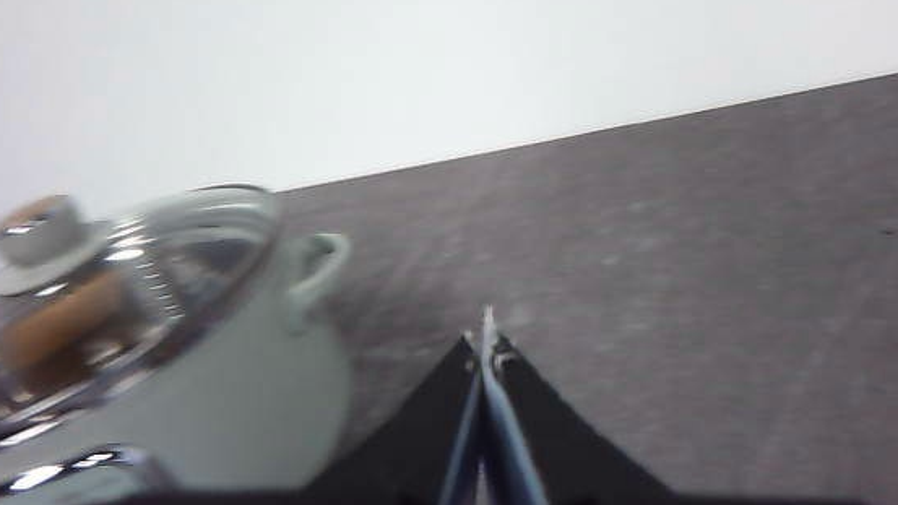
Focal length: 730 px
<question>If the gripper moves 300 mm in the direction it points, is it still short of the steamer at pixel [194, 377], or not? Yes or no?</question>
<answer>no</answer>
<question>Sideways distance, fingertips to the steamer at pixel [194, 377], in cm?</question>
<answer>Close to 13.6 cm to the left.</answer>
